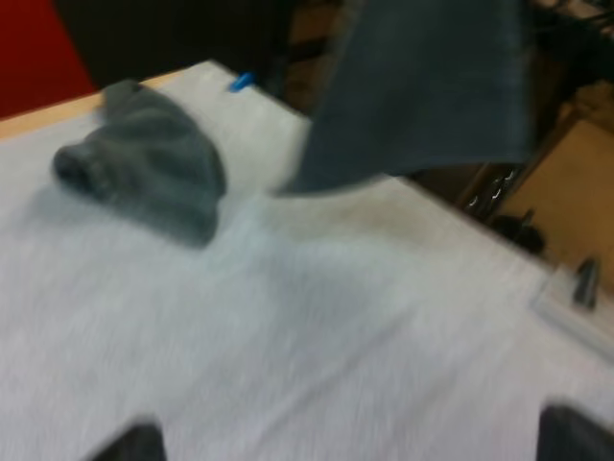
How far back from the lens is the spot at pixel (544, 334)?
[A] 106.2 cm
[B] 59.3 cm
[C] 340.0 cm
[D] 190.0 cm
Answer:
B
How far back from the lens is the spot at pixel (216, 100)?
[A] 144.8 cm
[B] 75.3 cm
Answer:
B
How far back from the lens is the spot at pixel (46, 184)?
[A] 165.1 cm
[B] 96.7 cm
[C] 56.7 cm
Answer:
C
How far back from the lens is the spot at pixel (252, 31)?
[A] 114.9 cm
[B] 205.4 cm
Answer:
A
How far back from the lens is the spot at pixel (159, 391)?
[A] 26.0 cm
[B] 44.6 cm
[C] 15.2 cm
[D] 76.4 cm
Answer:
B
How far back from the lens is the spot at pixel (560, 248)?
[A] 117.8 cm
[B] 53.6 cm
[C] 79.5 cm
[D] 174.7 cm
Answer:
D
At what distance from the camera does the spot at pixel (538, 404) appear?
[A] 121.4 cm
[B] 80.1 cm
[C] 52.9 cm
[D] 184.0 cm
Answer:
C
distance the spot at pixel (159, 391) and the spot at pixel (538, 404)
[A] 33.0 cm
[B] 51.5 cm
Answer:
A
